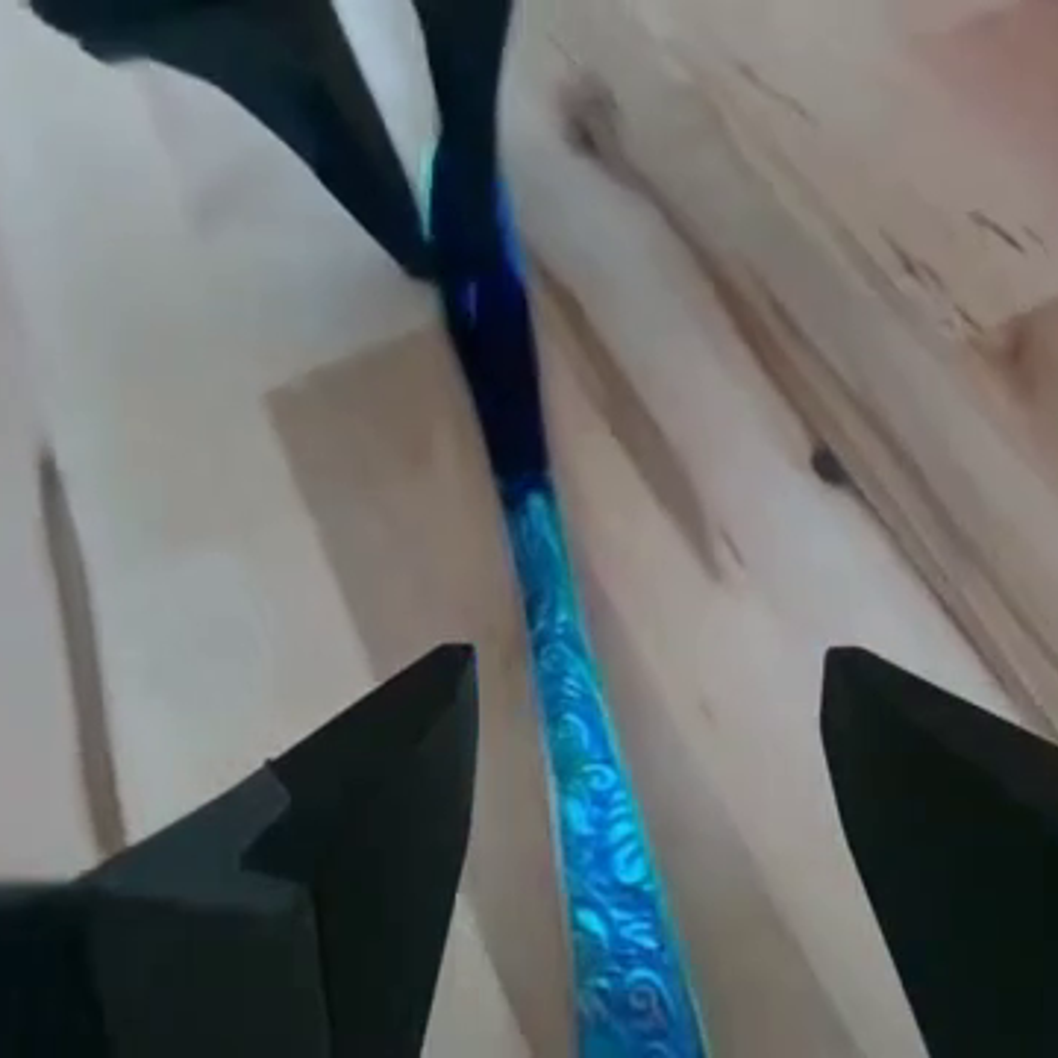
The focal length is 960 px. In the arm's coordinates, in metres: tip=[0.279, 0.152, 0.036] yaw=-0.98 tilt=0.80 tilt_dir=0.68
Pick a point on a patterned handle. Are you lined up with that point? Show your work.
Patterned handle: at (627, 959)
Spot straight below the gripper: (660, 777)
Error right in the picture ≈ -0.006 m
Error up in the picture ≈ -0.029 m
Picture right, in the arm's axes = (cos(yaw), sin(yaw)) = (cos(-0.98), sin(-0.98)) = (0.557, -0.830)
Picture up, in the arm's axes = (-sin(yaw), cos(yaw)) = (0.830, 0.557)
Move = error right · picture right + error up · picture up = -0.006 · (0.557, -0.830) + (-0.029) · (0.830, 0.557) = (-0.027, -0.011) m
Goal = tip + move = (0.279, 0.152) + (-0.027, -0.011) = (0.252, 0.141) m
Length of the move = √((-0.027)² + (-0.011)²) = 0.029 m
Lined up (within 0.02 m)? 0.029 ≥ 0.02, so no
